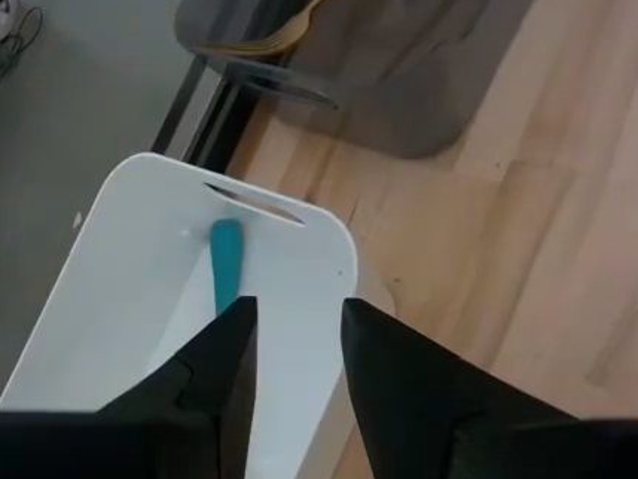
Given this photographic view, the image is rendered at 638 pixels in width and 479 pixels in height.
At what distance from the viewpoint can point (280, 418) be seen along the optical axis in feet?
0.770

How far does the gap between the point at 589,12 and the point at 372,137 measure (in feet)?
0.373

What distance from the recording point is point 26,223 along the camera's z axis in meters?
1.709

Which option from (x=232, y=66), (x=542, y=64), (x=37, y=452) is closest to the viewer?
(x=37, y=452)

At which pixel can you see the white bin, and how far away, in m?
(142, 311), 0.256 m

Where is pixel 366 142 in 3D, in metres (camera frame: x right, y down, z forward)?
(0.023, -0.049, 0.249)

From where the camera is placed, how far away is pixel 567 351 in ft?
0.658

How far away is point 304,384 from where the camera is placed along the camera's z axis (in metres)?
0.235

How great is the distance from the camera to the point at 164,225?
0.810ft

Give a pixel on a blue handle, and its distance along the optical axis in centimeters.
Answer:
(228, 259), 26.7 centimeters

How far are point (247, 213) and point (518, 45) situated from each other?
15.9cm

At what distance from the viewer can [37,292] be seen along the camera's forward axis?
1574 millimetres

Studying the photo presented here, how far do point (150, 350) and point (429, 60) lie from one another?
0.688ft

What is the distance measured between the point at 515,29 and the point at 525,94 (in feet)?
0.110

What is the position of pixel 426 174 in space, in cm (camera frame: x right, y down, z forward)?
(5.2, -3.2, 24.5)

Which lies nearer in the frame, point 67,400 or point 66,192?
point 67,400

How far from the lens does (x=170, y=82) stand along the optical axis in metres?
1.609

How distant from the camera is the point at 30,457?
0.032 meters

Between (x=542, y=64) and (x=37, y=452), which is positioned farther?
(x=542, y=64)
